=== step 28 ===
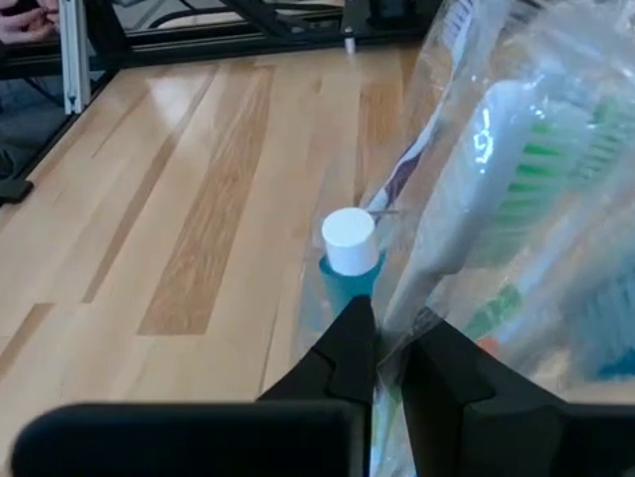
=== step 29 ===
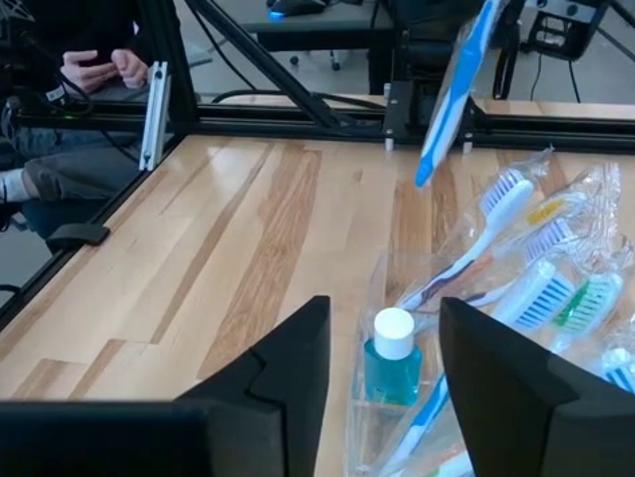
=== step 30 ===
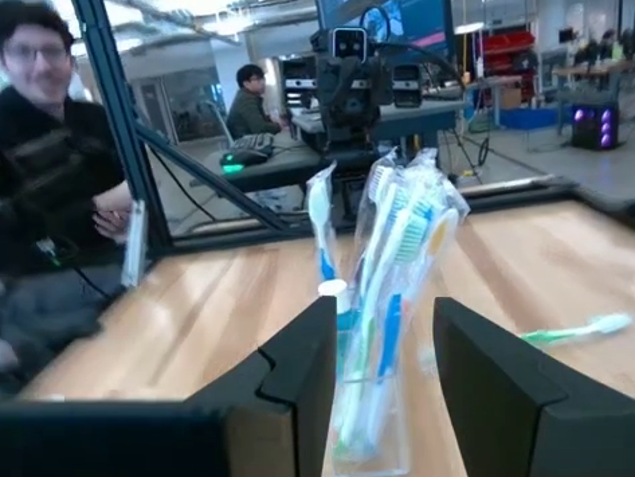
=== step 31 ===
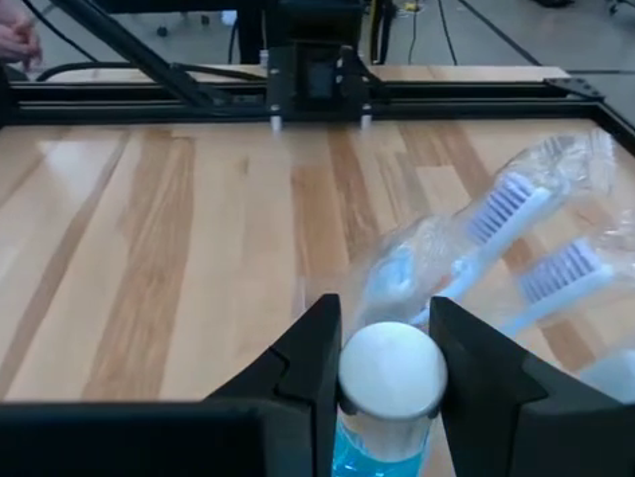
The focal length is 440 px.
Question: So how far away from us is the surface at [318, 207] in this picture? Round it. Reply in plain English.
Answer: The camera is 0.40 meters from the surface at [318, 207].

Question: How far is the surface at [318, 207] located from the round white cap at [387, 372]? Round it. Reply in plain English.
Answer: ~0.32 meters

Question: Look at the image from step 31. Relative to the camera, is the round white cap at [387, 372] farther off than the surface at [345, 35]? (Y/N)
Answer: N

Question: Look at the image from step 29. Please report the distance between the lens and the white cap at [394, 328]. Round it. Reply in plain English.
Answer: Estimated at 0.24 meters.

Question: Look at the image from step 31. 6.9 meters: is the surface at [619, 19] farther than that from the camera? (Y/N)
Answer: N

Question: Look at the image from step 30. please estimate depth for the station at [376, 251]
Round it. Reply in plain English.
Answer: 0.25 meters from the camera.

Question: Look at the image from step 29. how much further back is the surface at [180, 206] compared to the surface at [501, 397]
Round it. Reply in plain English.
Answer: The surface at [180, 206] is farther by 0.44 meters.

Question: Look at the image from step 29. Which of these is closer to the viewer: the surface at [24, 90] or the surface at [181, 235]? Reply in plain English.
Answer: The surface at [181, 235], by the look of it.

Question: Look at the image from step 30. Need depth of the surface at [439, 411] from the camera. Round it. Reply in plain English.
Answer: Approximately 0.32 meters.

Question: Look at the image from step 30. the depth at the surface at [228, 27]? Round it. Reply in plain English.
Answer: 4.42 meters.

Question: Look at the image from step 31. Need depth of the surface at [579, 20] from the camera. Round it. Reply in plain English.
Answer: The surface at [579, 20] sits about 3.77 meters away.

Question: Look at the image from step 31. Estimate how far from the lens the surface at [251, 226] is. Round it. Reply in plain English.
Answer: The camera is 0.38 meters from the surface at [251, 226].

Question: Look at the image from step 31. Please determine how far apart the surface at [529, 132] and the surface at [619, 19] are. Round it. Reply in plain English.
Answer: About 4.61 meters apart.

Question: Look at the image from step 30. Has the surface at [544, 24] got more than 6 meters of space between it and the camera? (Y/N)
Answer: N

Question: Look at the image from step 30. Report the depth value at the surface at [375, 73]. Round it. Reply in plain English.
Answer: I'd say 0.53 meters.

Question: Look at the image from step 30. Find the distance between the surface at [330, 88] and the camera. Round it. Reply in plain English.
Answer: It's 0.53 meters away.

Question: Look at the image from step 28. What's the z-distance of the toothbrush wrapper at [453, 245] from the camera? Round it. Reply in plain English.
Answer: The camera is 0.05 meters from the toothbrush wrapper at [453, 245].

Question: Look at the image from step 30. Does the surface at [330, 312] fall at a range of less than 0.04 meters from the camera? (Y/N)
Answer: N

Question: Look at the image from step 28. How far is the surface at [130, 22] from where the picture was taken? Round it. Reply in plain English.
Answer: I'd say 0.58 meters.

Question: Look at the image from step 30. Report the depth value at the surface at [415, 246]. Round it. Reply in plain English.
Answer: It's about 0.23 meters away.

